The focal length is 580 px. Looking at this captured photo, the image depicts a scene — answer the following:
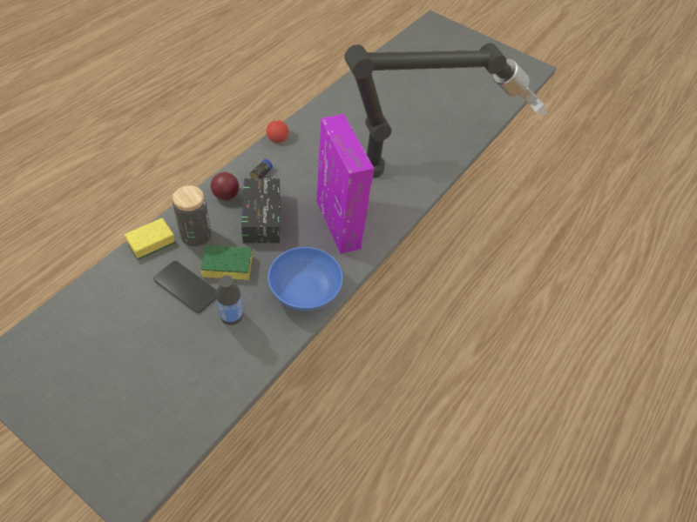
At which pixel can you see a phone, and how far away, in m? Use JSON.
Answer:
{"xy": [186, 286], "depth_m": 1.352}

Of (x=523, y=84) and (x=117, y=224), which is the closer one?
(x=523, y=84)

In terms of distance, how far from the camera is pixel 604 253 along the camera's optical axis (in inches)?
95.09

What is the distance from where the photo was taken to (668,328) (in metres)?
2.218

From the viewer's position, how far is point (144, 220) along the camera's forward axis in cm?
232.7

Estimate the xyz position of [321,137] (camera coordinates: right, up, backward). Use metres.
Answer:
(-0.064, 0.290, -1.361)

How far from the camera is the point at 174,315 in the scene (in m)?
1.315

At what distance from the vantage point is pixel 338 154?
4.156 feet

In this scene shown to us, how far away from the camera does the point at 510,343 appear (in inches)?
83.64

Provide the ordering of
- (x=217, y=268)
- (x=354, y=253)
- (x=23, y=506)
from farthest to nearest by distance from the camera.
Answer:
(x=23, y=506), (x=354, y=253), (x=217, y=268)

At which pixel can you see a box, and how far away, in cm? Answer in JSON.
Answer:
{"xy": [260, 210], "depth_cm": 143.3}

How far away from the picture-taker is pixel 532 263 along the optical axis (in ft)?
7.726

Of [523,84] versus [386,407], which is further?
[386,407]

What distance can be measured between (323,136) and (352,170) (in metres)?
0.156

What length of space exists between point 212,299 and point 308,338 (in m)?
0.242

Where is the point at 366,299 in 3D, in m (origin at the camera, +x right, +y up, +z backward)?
(0.067, -0.146, -2.187)

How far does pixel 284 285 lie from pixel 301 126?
1.884ft

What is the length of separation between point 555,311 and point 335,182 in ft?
4.146

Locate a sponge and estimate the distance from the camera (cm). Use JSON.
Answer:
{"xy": [226, 262], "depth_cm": 137.1}

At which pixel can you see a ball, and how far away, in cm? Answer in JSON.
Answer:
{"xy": [225, 185], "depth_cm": 147.4}

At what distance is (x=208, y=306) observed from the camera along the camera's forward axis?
1335 mm
